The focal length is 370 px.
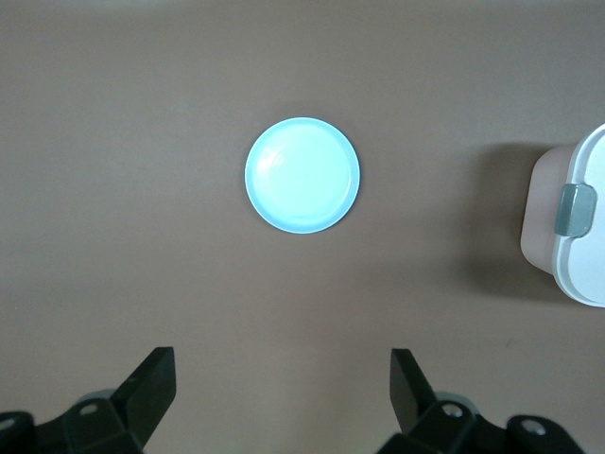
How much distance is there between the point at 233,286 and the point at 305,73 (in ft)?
1.232

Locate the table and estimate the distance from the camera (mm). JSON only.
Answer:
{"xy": [283, 383], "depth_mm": 660}

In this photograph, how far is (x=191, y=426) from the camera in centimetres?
67.7

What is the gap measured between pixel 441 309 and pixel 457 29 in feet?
1.497

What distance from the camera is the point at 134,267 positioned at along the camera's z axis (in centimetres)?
64.1

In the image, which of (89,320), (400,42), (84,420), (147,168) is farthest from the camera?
(89,320)

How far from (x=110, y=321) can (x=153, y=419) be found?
61.3 cm

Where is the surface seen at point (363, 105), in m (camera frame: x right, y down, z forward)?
(0.094, -0.203, 0.591)

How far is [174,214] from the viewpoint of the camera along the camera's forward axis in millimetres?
626

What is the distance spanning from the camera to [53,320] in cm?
65.9

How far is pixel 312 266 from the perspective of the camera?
2.065ft

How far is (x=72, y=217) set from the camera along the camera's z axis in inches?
24.93

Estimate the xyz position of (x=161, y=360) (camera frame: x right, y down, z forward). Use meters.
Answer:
(-0.054, 0.049, 0.136)

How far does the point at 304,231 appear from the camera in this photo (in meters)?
0.608

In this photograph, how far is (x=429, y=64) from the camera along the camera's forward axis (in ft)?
1.900

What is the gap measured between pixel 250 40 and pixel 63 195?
1.357 feet

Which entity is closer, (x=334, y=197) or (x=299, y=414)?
(x=334, y=197)

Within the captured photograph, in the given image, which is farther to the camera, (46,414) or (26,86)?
(46,414)
